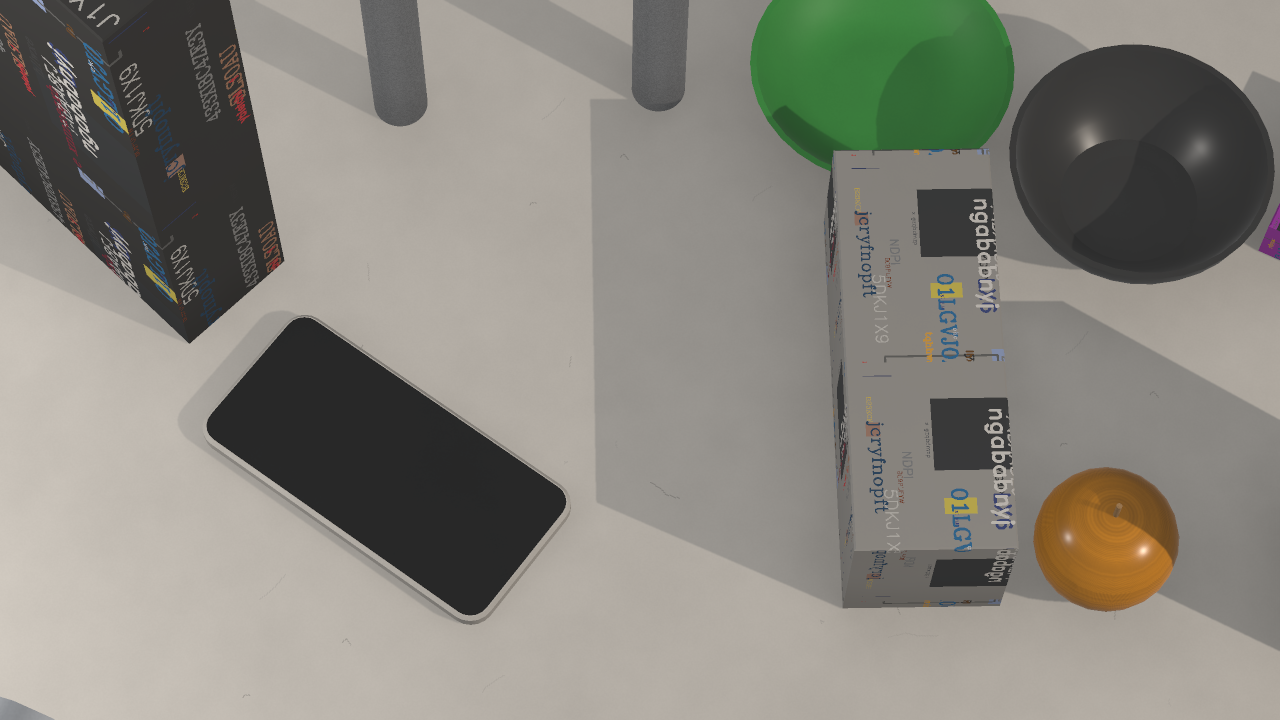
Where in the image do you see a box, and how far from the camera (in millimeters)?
(918,380), 1339 millimeters

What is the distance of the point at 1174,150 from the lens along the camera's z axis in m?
1.461

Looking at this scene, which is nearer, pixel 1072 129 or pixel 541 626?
pixel 541 626

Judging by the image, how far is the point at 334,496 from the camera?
138.3 cm

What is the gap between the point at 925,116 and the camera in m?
1.470

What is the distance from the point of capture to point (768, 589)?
137.5cm

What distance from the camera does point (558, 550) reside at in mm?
1382

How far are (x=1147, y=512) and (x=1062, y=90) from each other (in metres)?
0.221

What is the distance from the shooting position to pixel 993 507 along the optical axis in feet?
4.315

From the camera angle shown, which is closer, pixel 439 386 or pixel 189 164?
pixel 189 164

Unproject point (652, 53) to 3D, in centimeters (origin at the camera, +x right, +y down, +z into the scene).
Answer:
(0.6, -14.0, 142.6)

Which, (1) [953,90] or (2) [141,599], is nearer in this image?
(2) [141,599]

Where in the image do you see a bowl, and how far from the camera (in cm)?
(1141, 163), 146.0 cm

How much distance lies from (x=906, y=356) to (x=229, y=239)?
30.1cm

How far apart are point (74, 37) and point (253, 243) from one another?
0.217m

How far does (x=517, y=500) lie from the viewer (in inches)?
54.43

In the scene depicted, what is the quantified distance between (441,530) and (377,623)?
0.049 meters

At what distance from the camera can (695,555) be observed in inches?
54.39

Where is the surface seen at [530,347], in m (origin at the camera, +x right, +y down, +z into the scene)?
(-0.050, -0.006, 1.423)
